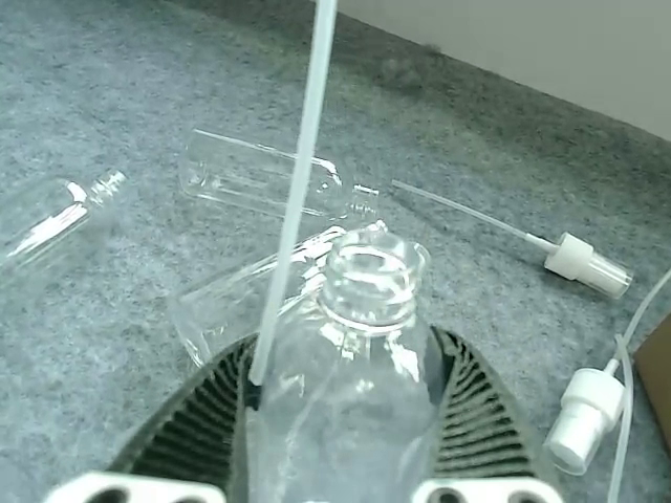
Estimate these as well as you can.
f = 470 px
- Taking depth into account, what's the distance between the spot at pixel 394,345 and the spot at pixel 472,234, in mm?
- About 197 millimeters
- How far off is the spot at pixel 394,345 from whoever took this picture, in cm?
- About 11.1 centimeters
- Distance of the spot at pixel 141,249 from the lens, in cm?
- About 25.7 centimeters
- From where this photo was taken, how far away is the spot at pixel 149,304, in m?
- About 0.233 meters
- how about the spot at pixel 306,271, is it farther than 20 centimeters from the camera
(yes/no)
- Yes
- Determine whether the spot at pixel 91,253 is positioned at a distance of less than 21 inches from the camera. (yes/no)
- Yes
